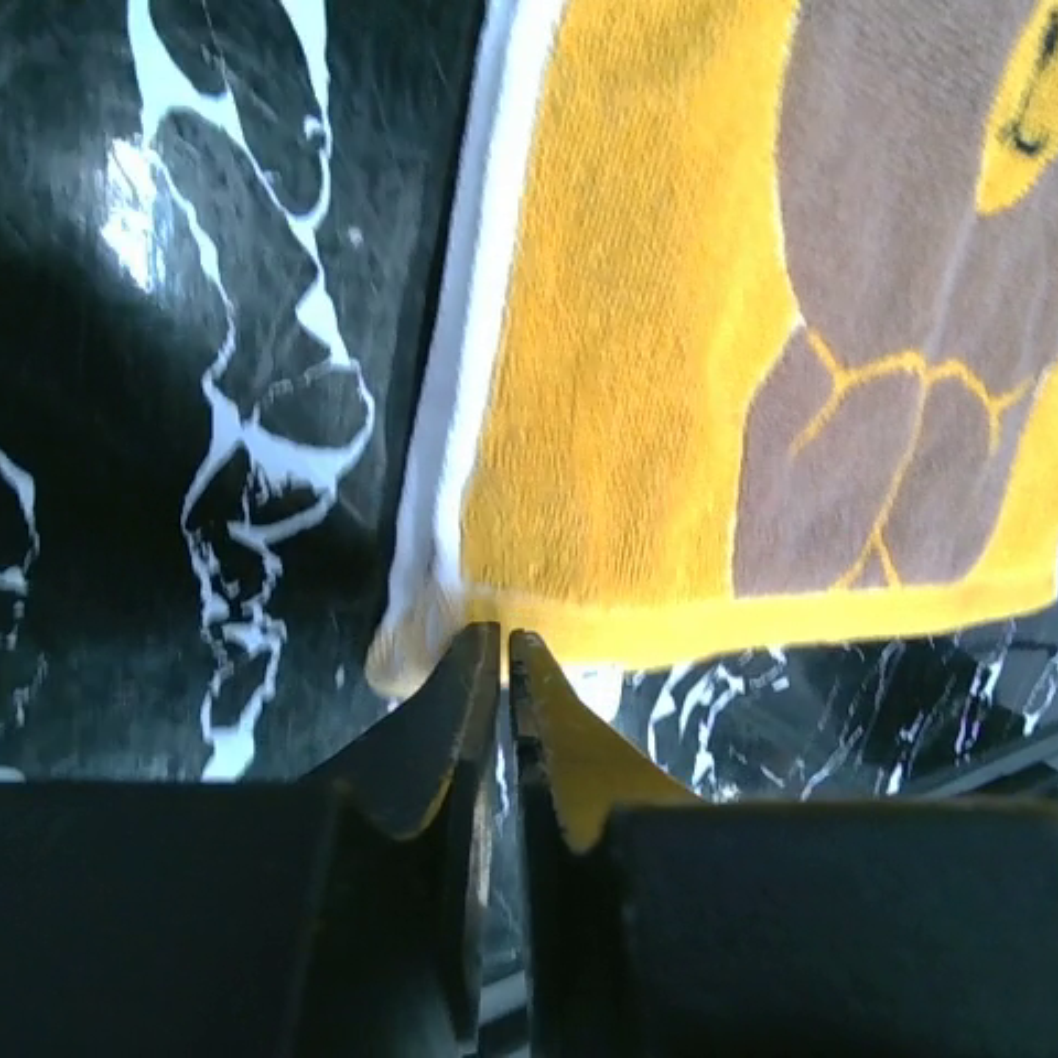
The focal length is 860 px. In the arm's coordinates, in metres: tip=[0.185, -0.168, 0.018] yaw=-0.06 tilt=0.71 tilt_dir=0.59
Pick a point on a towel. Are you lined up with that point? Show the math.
Towel: at (814, 276)
Spot straight below the gripper: (497, 645)
Error right in the image ≈ 0.074 m
Error up in the image ≈ 0.057 m
Image right, in the arm's axes = (cos(yaw), sin(yaw)) = (cos(-0.06), sin(-0.06)) = (0.998, -0.060)
Image up, in the arm's axes = (-sin(yaw), cos(yaw)) = (0.060, 0.998)
Move = error right × image right + error up × image up = 0.074 × (0.998, -0.060) + 0.057 × (0.060, 0.998) = (0.077, 0.052) m
Goal = tip + move = (0.185, -0.168) + (0.077, 0.052) = (0.262, -0.116) m
Distance to move = √(0.077² + 0.052²) = 0.093 m
Lined up (within 0.02 m)? 0.093 ≥ 0.02, so no
